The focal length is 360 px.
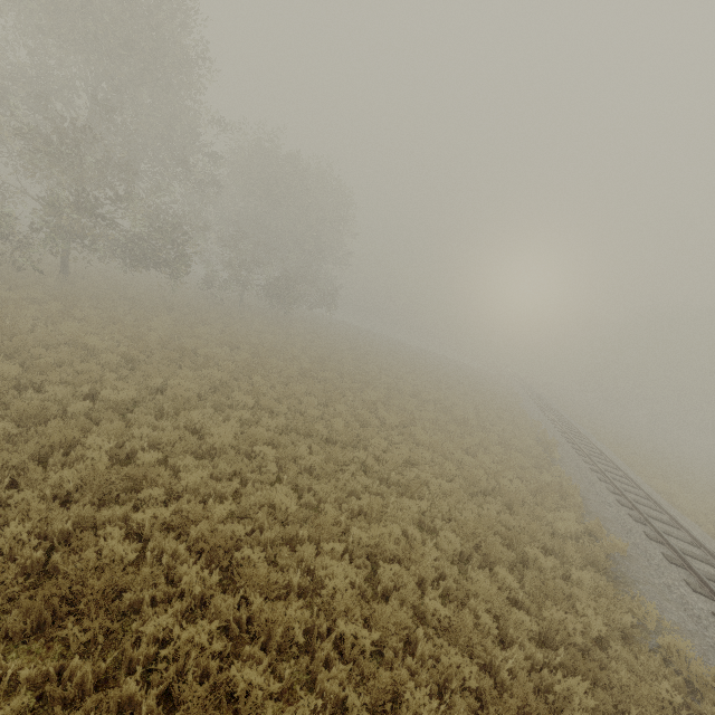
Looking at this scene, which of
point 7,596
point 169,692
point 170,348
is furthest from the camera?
point 170,348

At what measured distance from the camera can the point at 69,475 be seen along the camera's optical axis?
6.37 metres

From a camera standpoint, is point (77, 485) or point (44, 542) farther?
point (77, 485)

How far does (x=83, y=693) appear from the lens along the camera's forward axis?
387cm

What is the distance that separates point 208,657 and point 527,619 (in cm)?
548

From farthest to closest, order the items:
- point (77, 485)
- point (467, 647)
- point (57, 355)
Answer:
point (57, 355), point (77, 485), point (467, 647)

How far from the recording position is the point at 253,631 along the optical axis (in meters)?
4.80

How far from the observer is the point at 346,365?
23328mm

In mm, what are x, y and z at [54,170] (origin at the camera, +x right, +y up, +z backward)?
(-14291, 8817, -16844)

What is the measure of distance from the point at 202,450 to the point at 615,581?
11037 millimetres

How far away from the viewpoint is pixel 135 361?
1260cm

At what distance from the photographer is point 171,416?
10.1 m

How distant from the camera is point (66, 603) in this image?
4711 millimetres

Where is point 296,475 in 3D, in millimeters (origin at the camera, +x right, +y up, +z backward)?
(-1493, -2890, -8766)

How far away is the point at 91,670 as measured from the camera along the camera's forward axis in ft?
12.8

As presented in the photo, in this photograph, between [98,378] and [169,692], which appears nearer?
[169,692]

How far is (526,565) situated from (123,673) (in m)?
8.60

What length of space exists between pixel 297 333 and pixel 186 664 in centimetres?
2697

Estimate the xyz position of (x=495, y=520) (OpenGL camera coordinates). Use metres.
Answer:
(3.91, -4.61, -10.13)

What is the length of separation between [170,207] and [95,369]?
64.0 feet

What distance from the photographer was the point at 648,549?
35.2 feet

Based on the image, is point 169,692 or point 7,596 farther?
point 7,596

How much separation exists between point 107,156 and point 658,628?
2695cm
